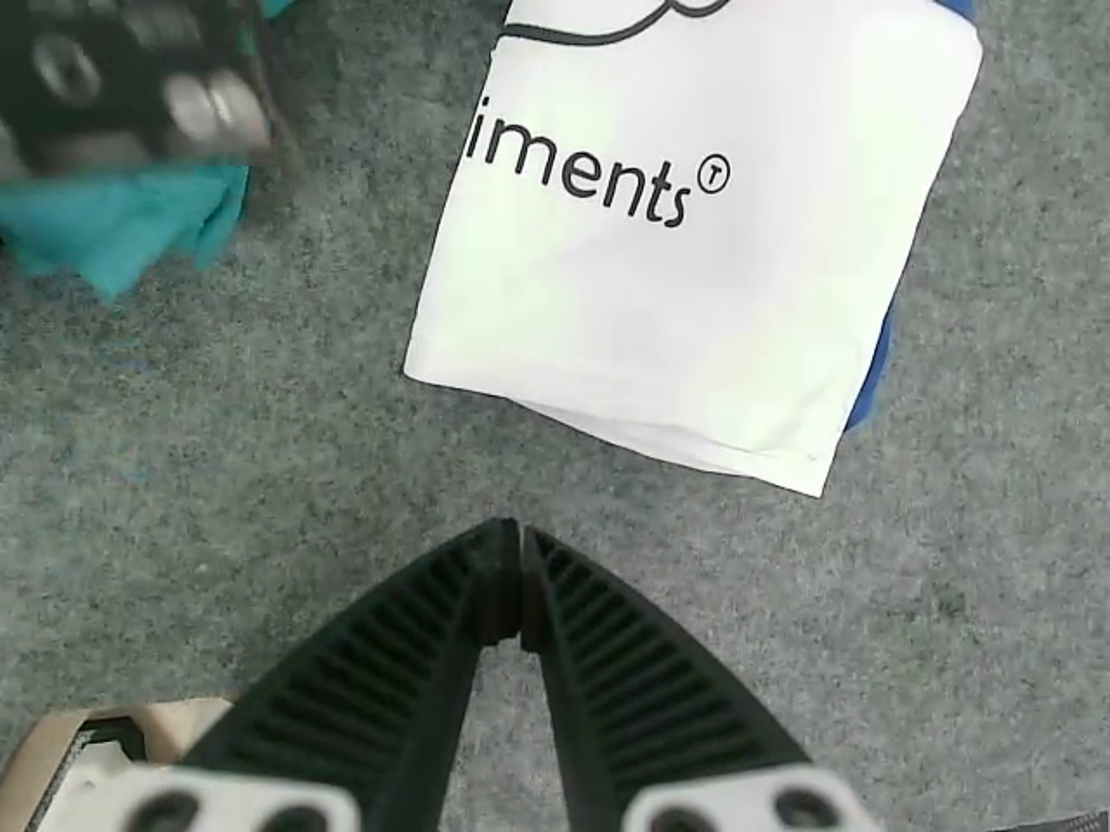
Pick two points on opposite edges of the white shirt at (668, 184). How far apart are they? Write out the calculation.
Real span ≈ 14.0 cm
Edge pixels: (471, 123), (907, 258)
Apparent span = √((907 − 471)² + (258 − 123)²) = 456 px
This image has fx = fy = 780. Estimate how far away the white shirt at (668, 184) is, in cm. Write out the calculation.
Depth = focal length × real span / apparent span = 780 × 14.0 / 456 = 23.9 cm
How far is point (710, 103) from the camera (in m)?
0.236
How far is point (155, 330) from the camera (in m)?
0.241
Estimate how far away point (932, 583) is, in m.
0.315
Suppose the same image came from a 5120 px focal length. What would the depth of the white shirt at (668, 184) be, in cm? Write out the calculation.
Depth = focal length × real span / apparent span = 5120 × 14.0 / 456 = 157.2 cm
